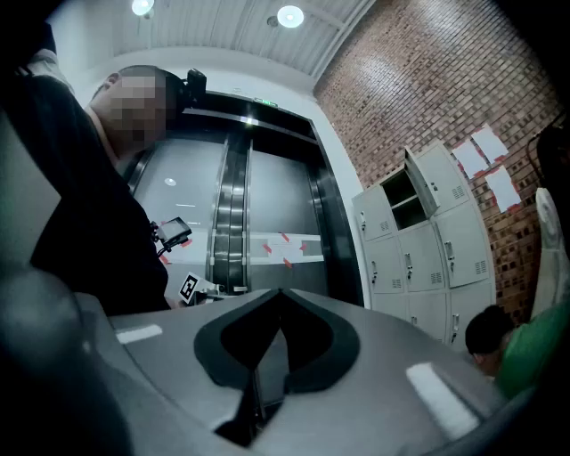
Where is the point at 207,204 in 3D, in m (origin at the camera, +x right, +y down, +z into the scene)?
(-0.555, -0.148, 0.896)

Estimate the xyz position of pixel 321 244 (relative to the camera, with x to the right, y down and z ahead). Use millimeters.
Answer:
(334, 179, 1193)

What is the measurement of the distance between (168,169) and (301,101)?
2.647 metres

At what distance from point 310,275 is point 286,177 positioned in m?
0.960

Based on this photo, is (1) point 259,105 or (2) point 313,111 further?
(2) point 313,111

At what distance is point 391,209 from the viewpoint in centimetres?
86.0

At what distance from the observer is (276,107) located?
4.681 feet

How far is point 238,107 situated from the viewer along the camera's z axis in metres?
1.322

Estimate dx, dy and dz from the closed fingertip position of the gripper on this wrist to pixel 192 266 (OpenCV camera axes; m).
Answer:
(-0.561, 0.208, 0.616)

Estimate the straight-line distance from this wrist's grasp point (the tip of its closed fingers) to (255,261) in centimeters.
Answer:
85.7

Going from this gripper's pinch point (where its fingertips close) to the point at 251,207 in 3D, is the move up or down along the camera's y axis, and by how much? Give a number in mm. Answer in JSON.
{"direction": "up", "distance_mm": 188}

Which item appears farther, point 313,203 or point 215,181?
point 313,203

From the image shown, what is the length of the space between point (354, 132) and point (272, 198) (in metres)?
1.633

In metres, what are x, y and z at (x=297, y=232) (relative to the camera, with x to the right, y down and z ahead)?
(0.108, 0.069, 1.137)

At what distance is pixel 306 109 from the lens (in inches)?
77.59

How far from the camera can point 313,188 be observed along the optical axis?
55.58 inches

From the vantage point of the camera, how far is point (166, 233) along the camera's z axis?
0.290m

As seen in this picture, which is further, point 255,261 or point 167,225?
point 255,261

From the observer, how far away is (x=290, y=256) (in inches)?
40.80

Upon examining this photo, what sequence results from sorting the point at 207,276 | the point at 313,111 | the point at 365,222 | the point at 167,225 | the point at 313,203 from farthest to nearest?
the point at 313,111 → the point at 313,203 → the point at 365,222 → the point at 207,276 → the point at 167,225

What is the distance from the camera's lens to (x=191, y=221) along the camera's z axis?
2.652 feet

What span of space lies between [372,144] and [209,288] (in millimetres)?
2029

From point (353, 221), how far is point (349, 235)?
20.8 centimetres

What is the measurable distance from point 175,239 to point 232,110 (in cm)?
185.1

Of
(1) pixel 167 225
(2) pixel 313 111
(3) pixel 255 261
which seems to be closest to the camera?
(1) pixel 167 225

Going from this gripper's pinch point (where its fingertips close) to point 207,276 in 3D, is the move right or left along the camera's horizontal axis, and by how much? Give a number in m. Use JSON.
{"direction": "left", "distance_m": 0.467}

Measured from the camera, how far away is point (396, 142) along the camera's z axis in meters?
1.065
